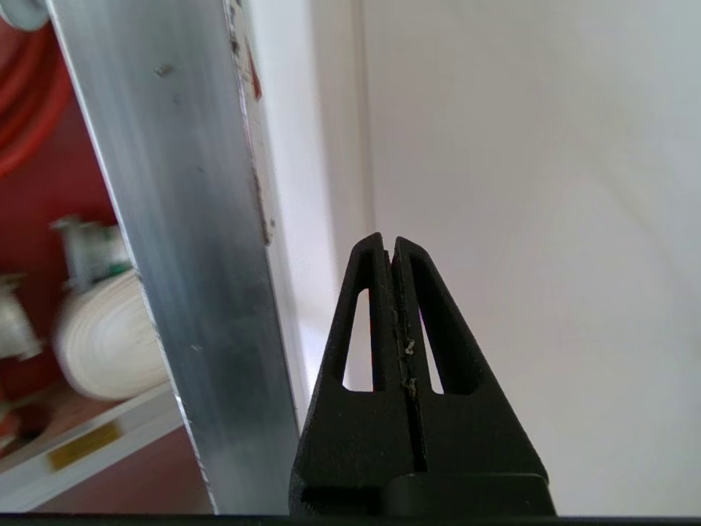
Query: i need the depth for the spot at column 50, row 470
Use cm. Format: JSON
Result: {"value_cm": 62.7}
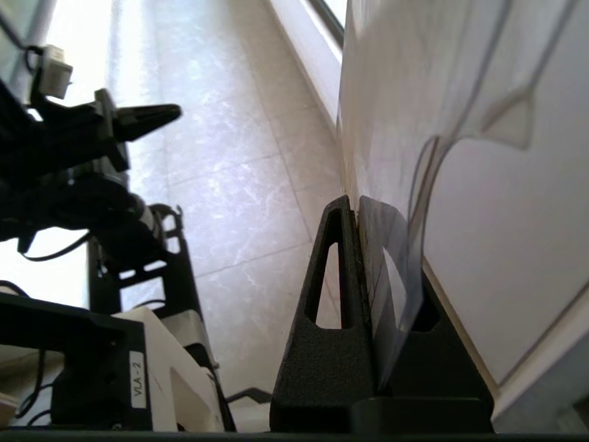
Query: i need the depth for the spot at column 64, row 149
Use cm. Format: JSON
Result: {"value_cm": 48.2}
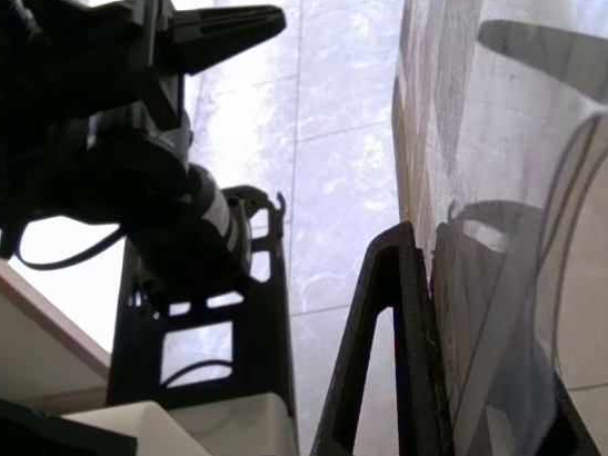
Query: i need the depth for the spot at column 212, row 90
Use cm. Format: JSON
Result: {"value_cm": 231.4}
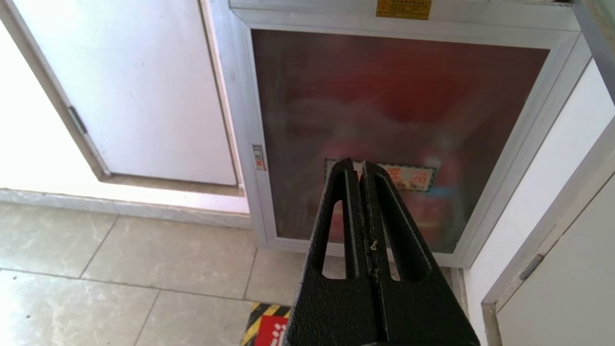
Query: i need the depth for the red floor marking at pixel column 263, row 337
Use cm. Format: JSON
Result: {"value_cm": 117.0}
